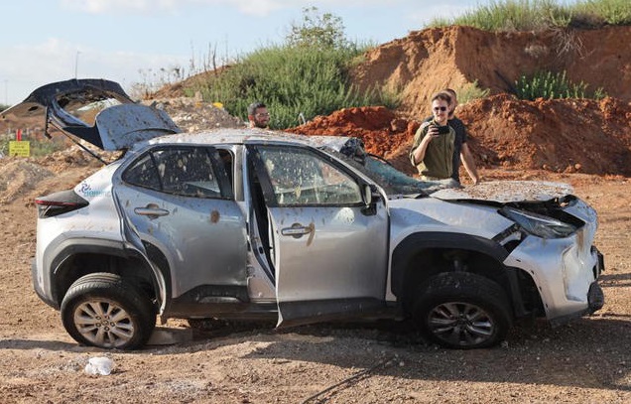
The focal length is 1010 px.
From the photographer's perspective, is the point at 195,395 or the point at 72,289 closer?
the point at 195,395

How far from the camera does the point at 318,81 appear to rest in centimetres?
2709

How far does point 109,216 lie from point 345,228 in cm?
169

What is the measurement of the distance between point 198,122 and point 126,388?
17.1 metres

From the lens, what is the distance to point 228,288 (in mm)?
6957

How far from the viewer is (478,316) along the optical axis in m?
6.88

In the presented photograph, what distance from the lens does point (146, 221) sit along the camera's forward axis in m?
7.05

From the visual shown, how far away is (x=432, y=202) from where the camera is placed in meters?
6.93

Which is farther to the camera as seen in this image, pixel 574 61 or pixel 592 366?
pixel 574 61

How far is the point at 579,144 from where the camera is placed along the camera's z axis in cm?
2323

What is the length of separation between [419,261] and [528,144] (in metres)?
15.7

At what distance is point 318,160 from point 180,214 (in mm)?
1041

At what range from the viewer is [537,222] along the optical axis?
6859 mm

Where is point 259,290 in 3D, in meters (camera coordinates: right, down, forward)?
(-0.39, 0.61, 6.93)

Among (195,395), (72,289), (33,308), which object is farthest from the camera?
(33,308)

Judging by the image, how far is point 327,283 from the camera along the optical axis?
22.4ft

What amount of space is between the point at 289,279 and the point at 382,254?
26.0 inches

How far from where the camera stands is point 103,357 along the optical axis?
6.81 m

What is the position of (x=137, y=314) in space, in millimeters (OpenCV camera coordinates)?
(-1275, 803, 7199)

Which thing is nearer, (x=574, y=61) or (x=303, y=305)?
(x=303, y=305)

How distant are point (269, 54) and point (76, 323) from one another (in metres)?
22.3

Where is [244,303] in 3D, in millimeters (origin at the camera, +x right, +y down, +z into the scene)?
(-491, 701, 6965)

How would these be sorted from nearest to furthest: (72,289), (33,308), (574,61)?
1. (72,289)
2. (33,308)
3. (574,61)
